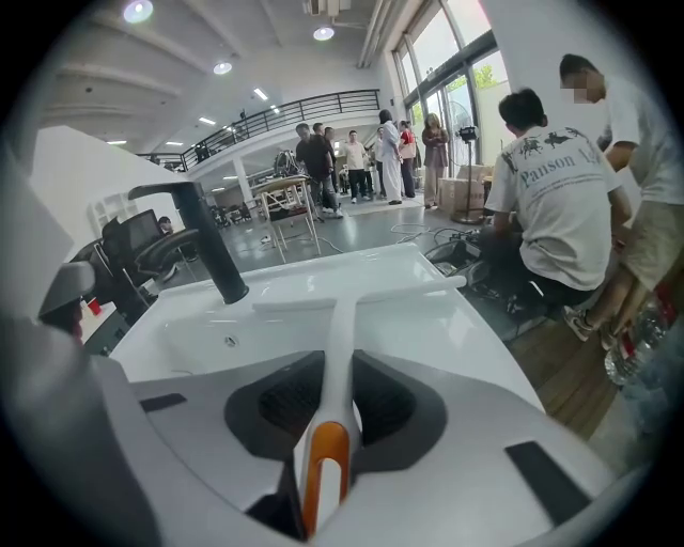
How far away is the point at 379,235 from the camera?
166.1cm

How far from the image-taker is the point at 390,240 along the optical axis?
149.8 centimetres

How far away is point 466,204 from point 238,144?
6395 mm

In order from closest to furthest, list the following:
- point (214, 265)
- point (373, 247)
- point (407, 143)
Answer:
point (214, 265) → point (373, 247) → point (407, 143)

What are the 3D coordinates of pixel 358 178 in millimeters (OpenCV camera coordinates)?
(397, -2240, 3564)

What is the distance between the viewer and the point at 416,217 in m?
2.051

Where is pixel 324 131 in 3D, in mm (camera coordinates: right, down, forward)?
(-319, -2529, 2369)

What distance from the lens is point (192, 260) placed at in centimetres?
248.4

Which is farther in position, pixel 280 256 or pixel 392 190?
pixel 392 190

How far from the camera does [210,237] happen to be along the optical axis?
0.184 meters

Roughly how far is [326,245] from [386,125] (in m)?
2.288

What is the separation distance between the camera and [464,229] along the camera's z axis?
1.491m

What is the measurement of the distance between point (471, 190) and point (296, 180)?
2.128 metres

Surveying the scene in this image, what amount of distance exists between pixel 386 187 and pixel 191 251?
12.856 feet

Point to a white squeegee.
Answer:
(339, 332)

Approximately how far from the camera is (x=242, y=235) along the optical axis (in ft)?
10.383

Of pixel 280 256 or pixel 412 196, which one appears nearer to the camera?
pixel 280 256

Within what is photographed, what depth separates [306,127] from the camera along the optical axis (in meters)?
1.834
